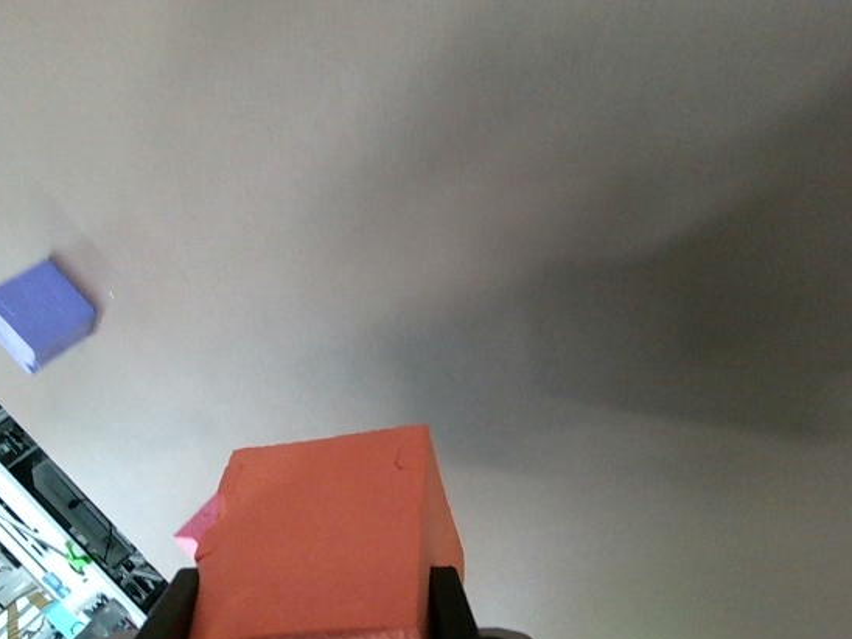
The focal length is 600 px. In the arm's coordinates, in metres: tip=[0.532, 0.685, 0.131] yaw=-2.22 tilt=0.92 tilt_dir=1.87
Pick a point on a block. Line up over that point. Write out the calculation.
Block: at (322, 544)
Where the gripper would land: (318, 594)
Offset right in the picture ~ 0.001 m
Offset up in the picture ~ 0.027 m
Picture right, in the arm's axes = (cos(yaw), sin(yaw)) = (cos(-2.22), sin(-2.22)) = (-0.605, -0.797)
Picture up, in the arm's axes = (-sin(yaw), cos(yaw)) = (0.797, -0.605)
Move = offset right * picture right + offset up * picture up = 0.001 * (-0.605, -0.797) + 0.027 * (0.797, -0.605) = (0.021, -0.017) m
New position = tip + move = (0.532, 0.685) + (0.021, -0.017) = (0.553, 0.668) m
Length of the move = sqrt(0.021**2 + (-0.017)**2) = 0.027 m
Already lined up (within 0.02 m)? 0.027 >= 0.02, so no
